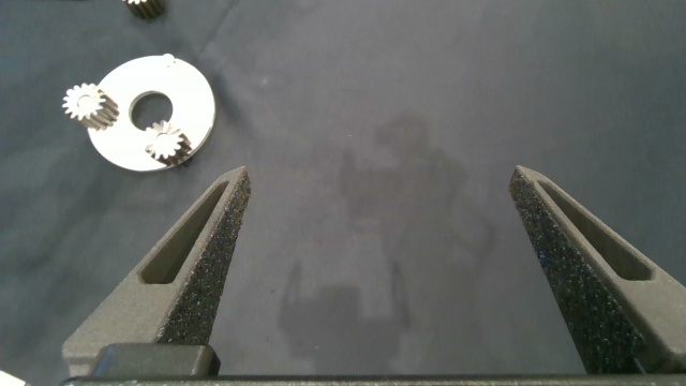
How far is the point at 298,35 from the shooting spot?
0.42m

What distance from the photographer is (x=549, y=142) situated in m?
0.40

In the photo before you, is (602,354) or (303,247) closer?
(602,354)

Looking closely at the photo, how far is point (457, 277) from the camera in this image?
1.197ft

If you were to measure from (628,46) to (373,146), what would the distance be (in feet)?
1.17

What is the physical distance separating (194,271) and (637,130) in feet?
1.68

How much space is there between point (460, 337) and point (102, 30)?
537mm

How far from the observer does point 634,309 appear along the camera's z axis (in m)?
0.07

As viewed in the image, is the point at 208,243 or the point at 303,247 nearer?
the point at 208,243

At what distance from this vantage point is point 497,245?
37.4 centimetres

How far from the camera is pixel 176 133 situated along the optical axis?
1.196ft

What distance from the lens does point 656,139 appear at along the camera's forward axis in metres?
0.41

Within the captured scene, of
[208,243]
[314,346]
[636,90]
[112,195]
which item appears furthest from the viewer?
[636,90]

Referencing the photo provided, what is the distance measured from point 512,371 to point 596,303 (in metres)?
0.33

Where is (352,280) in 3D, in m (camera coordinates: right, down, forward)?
(0.004, 0.090, 0.360)

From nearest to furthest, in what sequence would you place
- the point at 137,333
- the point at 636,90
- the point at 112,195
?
the point at 137,333 → the point at 112,195 → the point at 636,90

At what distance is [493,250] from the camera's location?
0.37 metres

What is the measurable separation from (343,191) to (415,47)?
201mm

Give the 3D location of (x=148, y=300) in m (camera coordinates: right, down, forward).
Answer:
(-0.042, 0.023, 0.073)

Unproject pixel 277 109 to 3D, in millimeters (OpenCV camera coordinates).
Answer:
(-81, -96, 399)

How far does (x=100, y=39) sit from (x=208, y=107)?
0.17m

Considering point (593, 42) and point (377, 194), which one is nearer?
point (377, 194)

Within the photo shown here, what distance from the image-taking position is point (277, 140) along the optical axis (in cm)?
39.1
